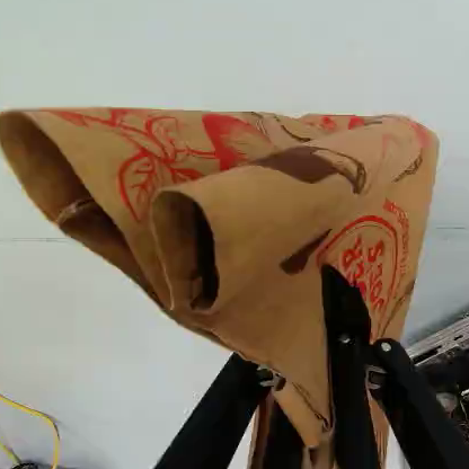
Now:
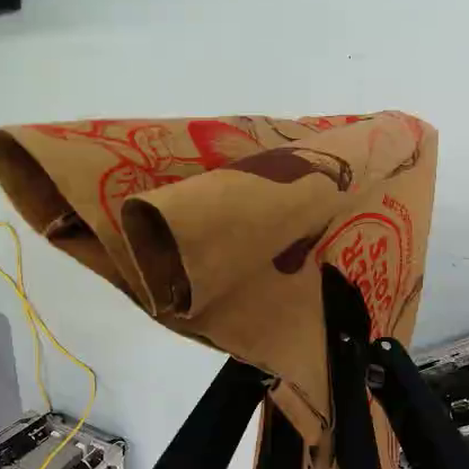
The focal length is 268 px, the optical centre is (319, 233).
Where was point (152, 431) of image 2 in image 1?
[137, 462]
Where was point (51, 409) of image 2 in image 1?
[16, 460]
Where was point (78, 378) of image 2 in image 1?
[35, 426]
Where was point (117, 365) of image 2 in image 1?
[75, 407]
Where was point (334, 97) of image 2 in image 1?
[271, 38]
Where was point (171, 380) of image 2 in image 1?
[143, 411]
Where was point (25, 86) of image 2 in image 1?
out of view
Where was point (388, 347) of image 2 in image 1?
on the gripper
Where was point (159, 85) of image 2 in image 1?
[22, 51]
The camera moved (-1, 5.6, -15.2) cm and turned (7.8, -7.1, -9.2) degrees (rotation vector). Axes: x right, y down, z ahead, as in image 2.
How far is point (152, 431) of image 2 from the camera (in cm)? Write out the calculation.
In image 1: (137, 462)
Lens distortion: too large to triangulate
Estimated depth: about 109.8 cm
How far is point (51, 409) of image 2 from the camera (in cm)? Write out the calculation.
In image 1: (16, 460)
Lens distortion: too large to triangulate
Estimated depth: about 125.6 cm
